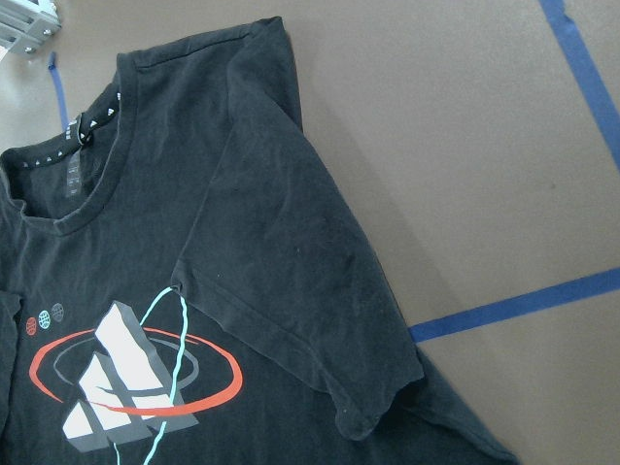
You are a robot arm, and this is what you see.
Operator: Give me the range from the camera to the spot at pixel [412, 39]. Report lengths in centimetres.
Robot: Maybe 27.1cm.
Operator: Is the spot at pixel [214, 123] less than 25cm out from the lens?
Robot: No
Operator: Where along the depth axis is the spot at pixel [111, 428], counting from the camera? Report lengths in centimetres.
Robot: The camera is 37.7cm from the spot at pixel [111, 428].
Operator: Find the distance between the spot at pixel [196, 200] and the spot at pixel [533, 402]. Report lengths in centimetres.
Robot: Looks like 25.6cm.
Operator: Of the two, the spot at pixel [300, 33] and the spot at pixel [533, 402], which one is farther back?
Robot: The spot at pixel [300, 33] lies farther out.
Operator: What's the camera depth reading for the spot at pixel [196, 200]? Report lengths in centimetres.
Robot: The depth is 34.3cm.
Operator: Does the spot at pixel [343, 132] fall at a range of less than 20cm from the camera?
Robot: No
